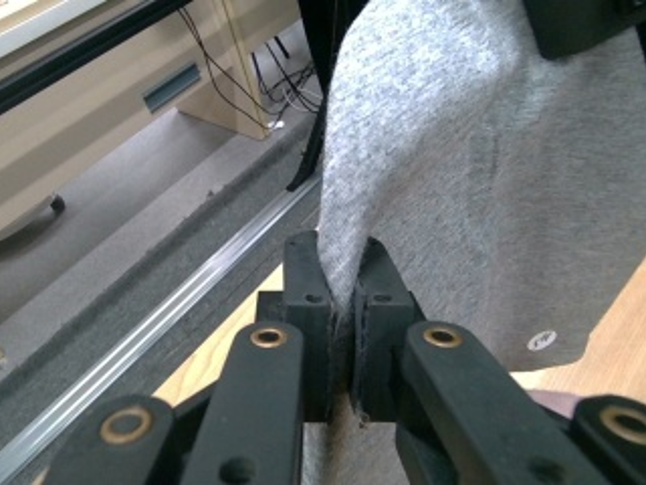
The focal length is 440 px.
distance from camera to the spot at pixel (408, 55)?
Answer: 9 cm
What distance is the small white label near (540, 340) from the camera at?
Answer: 22 cm
Given the spot at pixel (168, 217) and the spot at pixel (491, 257), return the one farther from the camera.
Answer: The spot at pixel (168, 217)
Do you think the spot at pixel (227, 91) or the spot at pixel (586, 59) is closer to the camera?
Answer: The spot at pixel (586, 59)
i need the depth for the spot at pixel (277, 71)
Answer: 198 cm
How long would a straight line from the small white label near (540, 340) to the spot at pixel (277, 71) be?
Answer: 197 cm
